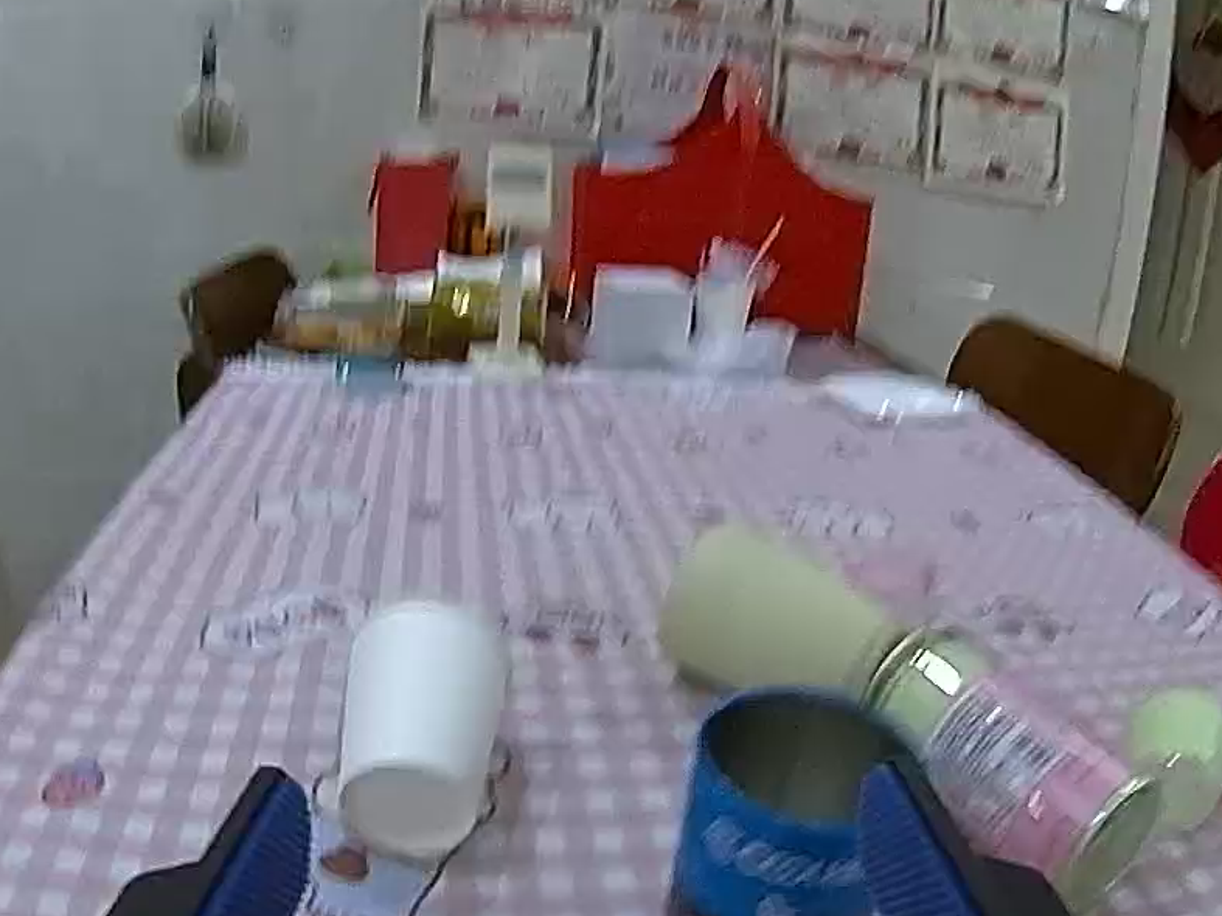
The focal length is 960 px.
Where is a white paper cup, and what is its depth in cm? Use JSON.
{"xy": [429, 666], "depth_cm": 37.2}
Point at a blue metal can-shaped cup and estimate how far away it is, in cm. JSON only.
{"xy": [766, 904], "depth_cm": 23.9}
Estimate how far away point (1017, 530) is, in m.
0.705
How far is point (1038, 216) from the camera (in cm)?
147.7
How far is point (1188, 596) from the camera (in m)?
0.618
